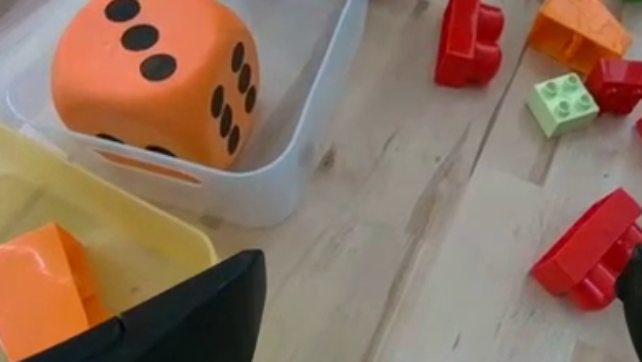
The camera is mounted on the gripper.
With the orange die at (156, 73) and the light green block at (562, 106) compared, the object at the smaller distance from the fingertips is the orange die.
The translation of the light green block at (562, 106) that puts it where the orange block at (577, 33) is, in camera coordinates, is 1.6 centimeters right, 5.0 centimeters up and 1.7 centimeters forward.
